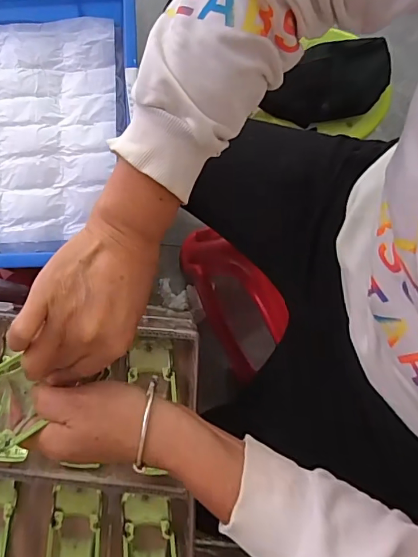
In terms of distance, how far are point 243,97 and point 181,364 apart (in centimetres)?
33.0

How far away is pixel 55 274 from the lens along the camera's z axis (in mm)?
275

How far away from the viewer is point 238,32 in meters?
0.235

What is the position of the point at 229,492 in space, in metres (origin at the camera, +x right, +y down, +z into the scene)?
(0.005, 0.124, 0.319)

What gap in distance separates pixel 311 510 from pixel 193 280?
669mm

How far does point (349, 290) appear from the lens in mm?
413

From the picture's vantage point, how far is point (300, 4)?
233mm

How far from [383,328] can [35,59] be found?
0.492m

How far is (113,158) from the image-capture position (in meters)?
0.483

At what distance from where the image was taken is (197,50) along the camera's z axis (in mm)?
244

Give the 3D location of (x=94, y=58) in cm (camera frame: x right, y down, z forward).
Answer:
(-15.3, -30.1, 49.1)

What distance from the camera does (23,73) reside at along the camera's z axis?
0.469 m

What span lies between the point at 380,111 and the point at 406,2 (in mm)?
635

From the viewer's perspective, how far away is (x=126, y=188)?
11.14 inches

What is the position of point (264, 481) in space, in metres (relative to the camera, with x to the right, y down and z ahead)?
(0.027, 0.118, 0.326)

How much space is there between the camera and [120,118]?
1.714 ft

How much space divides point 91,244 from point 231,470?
0.171 meters
